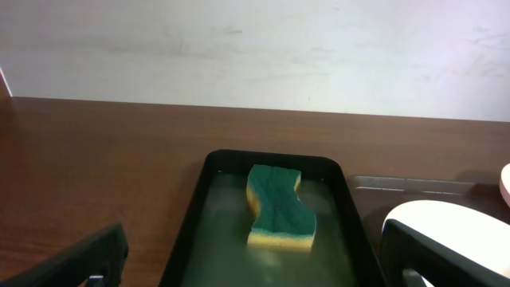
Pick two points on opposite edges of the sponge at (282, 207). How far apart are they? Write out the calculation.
Physical span ≈ 7.0 cm
Edge pixels: (250, 207), (307, 207)
Apparent span = 307 − 250 = 57 px
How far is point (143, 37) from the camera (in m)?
0.546
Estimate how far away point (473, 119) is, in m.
0.634
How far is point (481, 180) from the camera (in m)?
0.416
